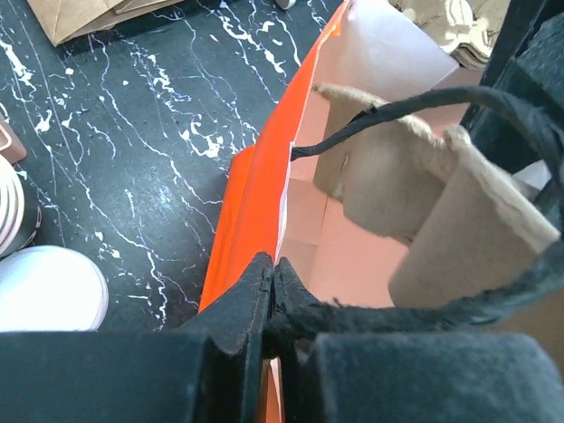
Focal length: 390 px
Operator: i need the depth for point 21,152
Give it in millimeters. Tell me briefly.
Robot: Point 21,152 has a depth from the camera of 329 millimeters.
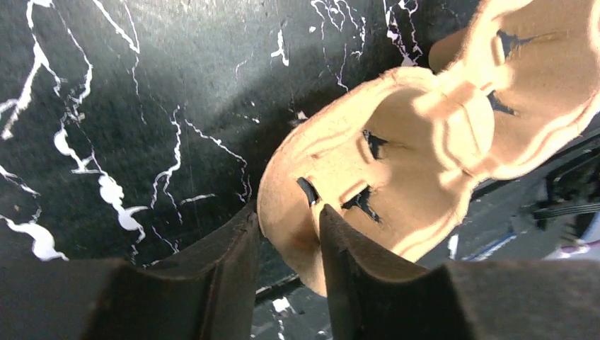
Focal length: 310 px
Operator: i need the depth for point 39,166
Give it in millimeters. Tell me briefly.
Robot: Point 39,166 has a depth from the camera of 120 millimeters.
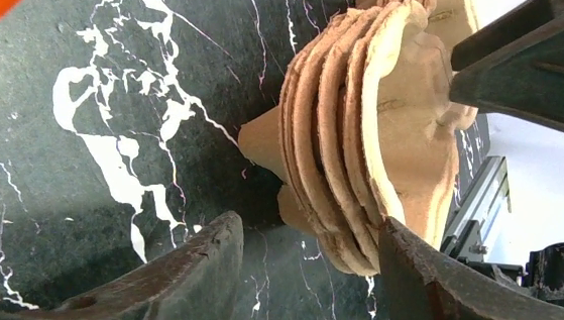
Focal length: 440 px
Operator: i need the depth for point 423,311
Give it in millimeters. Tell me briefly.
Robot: Point 423,311 has a depth from the camera of 82 millimeters.
